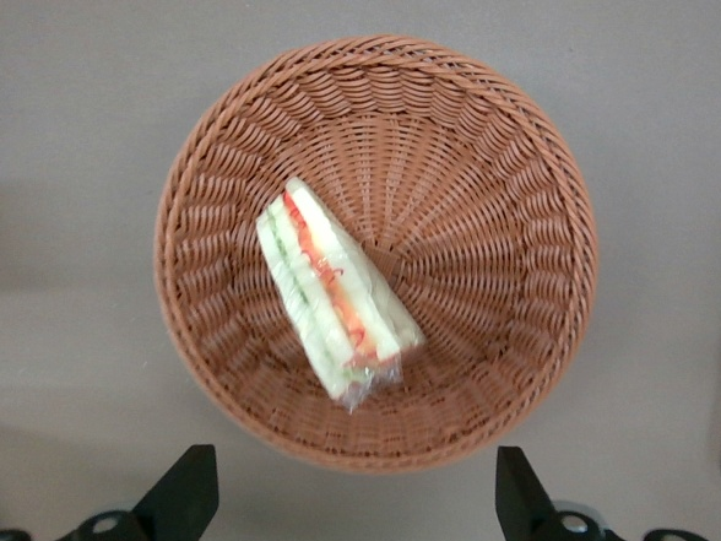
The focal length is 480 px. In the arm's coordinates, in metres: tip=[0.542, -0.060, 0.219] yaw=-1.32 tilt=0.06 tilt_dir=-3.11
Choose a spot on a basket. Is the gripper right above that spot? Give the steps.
Basket: at (434, 160)
Going straight down, the gripper lands at: (374, 361)
Error right in the picture ≈ 0.039 m
Error up in the picture ≈ 0.109 m
Picture right, in the arm's axes = (cos(yaw), sin(yaw)) = (cos(-1.32), sin(-1.32)) = (0.248, -0.969)
Picture up, in the arm's axes = (-sin(yaw), cos(yaw)) = (0.969, 0.248)
Move = error right × picture right + error up × picture up = 0.039 × (0.248, -0.969) + 0.109 × (0.969, 0.248) = (0.115, -0.011) m
Goal = tip + move = (0.542, -0.060) + (0.115, -0.011) = (0.657, -0.071) m
Length of the move = √(0.115² + (-0.011)²) = 0.116 m
Lined up (within 0.02 m)? 0.116 ≥ 0.02, so no
